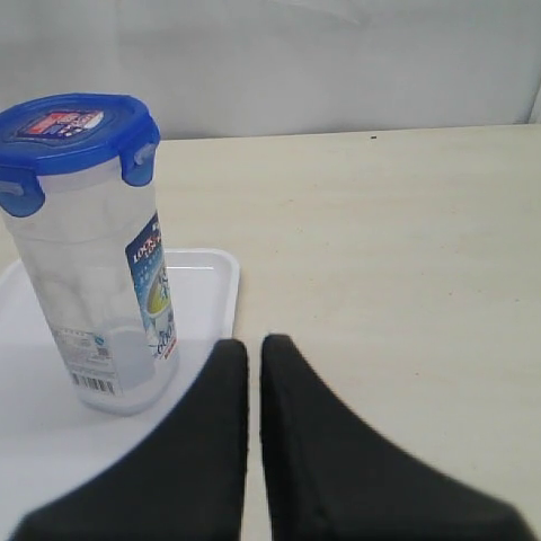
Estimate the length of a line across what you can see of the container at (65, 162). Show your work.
Real span ~ 18.4 cm
Edge pixels: (39, 99), (172, 374)
Span in pixels = sqrt((172 - 39)**2 + (374 - 99)**2) = 305 px
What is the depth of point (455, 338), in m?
0.375
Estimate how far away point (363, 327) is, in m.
0.391
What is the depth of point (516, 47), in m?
0.593
